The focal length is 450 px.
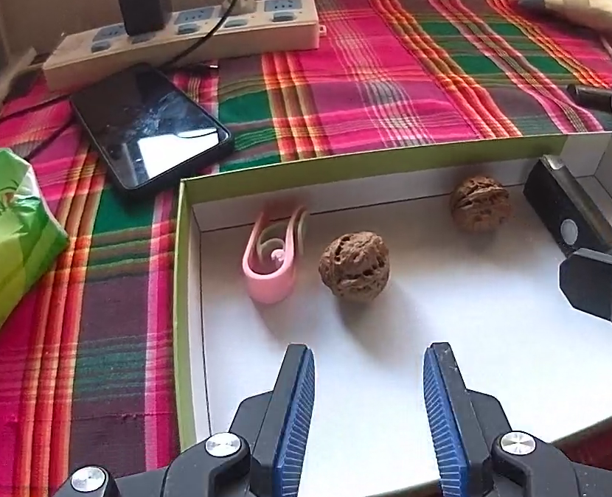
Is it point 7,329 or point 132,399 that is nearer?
point 132,399

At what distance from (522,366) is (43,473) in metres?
0.207

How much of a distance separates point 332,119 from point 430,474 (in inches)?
8.66

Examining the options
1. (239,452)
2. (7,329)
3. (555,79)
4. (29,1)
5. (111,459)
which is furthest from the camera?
(29,1)

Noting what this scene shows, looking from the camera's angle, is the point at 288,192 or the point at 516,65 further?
the point at 516,65

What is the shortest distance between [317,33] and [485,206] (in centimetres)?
23.6

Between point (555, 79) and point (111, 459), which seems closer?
point (111, 459)

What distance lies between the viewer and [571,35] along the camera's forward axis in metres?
0.392

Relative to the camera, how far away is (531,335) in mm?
177

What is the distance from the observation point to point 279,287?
190 millimetres

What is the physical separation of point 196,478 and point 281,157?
0.207 m

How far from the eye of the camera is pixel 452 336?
0.593 feet

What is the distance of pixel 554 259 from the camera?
201mm

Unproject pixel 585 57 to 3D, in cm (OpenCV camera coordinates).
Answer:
(27.0, -19.1, 35.8)

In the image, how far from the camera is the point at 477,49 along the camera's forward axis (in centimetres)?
35.9

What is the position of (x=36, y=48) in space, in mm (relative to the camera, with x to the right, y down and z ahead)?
(-341, -239, 449)

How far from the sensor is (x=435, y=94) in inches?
11.89

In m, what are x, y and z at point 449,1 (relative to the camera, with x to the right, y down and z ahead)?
(0.155, -0.281, 0.441)

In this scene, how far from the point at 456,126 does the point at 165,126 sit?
0.190m

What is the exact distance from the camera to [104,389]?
17.5 centimetres

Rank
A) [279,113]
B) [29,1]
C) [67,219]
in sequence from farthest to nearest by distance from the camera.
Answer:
[29,1], [279,113], [67,219]

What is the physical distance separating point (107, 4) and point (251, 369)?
1.549 ft

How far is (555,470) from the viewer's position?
0.210ft
